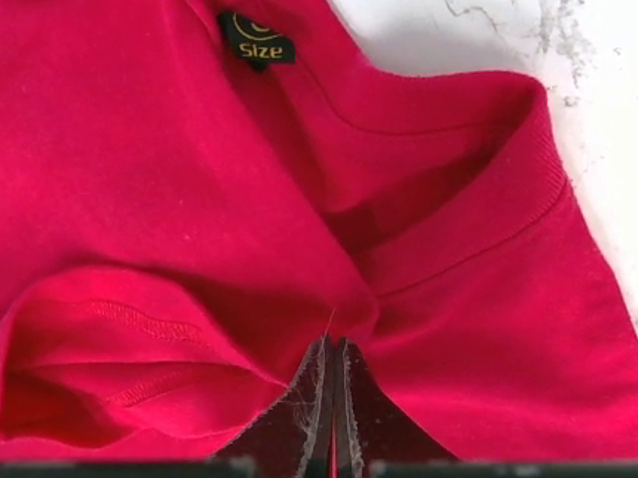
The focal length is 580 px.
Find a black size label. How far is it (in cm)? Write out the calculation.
Location: (254, 43)
Edges: (222, 28), (290, 62)
Size in the image = sqrt((290 - 222)**2 + (62 - 28)**2) = 76 px
Physical size ~ 1.8 cm
Distance from the camera = focal length * physical size / size in the image = 580 * 1.8 / 76 = 13.7 cm
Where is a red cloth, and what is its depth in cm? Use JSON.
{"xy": [126, 220], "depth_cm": 16.9}
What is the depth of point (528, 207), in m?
0.134
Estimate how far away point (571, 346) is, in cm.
15.0
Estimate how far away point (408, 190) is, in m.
0.145
